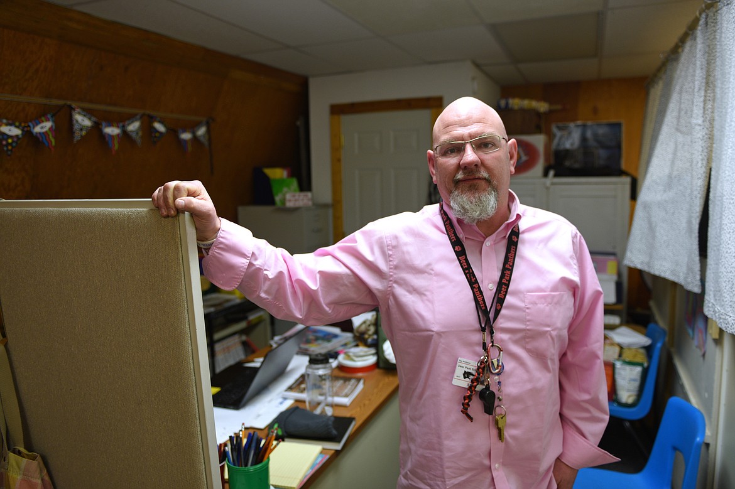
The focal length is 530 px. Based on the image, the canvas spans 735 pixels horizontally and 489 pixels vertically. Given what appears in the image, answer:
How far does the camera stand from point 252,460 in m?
1.36

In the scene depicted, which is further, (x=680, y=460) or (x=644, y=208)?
(x=644, y=208)

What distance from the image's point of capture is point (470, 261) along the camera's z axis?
1.40 metres

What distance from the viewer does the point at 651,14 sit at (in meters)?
3.00

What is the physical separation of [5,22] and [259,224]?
7.68 feet

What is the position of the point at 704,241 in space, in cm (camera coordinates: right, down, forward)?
(130, -1, 203)

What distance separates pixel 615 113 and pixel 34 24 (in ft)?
15.5

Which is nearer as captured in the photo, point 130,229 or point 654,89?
point 130,229

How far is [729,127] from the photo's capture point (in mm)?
1553

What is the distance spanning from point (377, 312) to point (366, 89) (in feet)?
8.42

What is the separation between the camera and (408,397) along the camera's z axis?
144 centimetres

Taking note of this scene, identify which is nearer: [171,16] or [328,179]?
[171,16]

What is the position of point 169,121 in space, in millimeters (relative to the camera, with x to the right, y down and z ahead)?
(-1358, -844, 3619)

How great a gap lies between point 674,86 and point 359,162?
2600mm

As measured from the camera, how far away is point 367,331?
254cm

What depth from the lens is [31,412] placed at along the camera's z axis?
133 cm

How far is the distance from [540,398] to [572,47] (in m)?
3.22

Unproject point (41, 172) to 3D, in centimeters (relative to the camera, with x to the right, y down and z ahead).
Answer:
(-174, -38, 283)

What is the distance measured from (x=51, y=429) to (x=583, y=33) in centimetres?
355

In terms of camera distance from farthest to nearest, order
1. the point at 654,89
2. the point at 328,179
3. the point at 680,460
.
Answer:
1. the point at 328,179
2. the point at 654,89
3. the point at 680,460

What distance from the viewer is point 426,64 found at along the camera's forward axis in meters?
4.23

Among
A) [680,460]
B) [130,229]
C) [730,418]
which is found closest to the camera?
[130,229]

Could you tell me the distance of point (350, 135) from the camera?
4.67 meters
